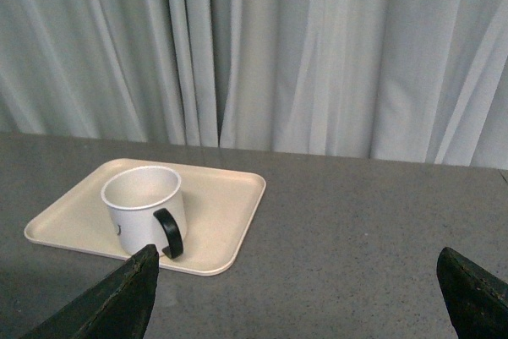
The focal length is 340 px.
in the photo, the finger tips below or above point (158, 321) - above
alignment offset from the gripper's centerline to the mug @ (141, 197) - left 19.0 centimeters; down 18.6 centimeters
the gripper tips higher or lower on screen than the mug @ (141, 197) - lower
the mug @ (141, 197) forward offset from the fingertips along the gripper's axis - 31.9 centimeters
